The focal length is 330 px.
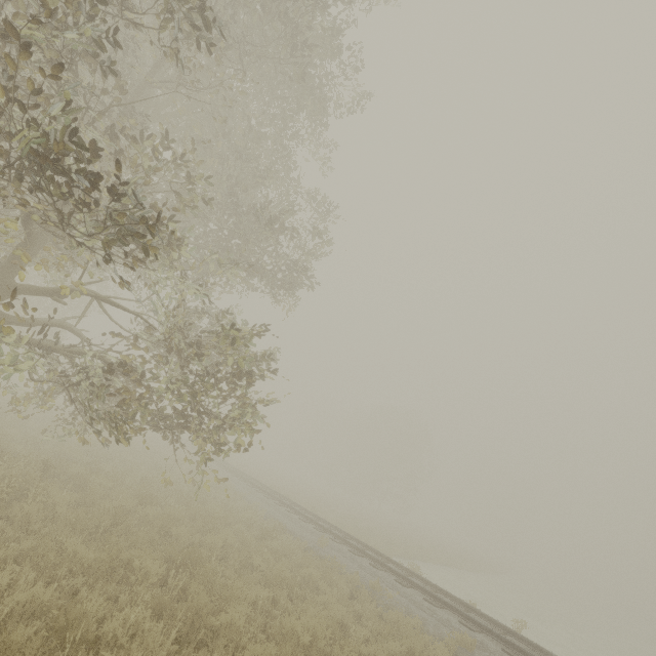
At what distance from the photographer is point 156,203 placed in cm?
570

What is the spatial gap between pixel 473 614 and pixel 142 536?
11.1 m

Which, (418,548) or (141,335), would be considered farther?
(418,548)

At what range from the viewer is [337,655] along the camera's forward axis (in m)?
5.69

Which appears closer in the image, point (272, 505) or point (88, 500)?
point (88, 500)

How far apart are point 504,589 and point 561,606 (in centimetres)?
1257

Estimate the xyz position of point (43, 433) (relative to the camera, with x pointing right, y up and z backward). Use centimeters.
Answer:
(-822, -304, -948)

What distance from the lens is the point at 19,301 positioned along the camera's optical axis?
792 inches

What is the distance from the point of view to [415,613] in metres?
9.48

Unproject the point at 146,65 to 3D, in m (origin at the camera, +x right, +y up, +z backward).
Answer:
(-5.17, 7.47, -9.32)

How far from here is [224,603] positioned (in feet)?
20.4

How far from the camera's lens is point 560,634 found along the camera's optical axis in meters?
19.5

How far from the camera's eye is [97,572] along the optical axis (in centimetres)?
562

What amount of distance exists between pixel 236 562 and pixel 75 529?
12.7 feet

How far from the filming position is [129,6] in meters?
5.64

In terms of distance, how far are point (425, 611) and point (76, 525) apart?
32.2 feet

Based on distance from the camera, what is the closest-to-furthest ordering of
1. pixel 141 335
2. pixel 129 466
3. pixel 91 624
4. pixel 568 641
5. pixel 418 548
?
pixel 91 624 → pixel 141 335 → pixel 129 466 → pixel 568 641 → pixel 418 548

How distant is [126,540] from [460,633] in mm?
8545

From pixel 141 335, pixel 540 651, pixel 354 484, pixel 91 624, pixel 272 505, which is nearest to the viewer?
pixel 91 624

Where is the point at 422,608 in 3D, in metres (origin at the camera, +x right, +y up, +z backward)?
(2.89, -8.55, -10.01)

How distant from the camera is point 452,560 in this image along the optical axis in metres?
26.0

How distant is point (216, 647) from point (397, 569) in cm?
1060

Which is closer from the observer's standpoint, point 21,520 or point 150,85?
point 21,520
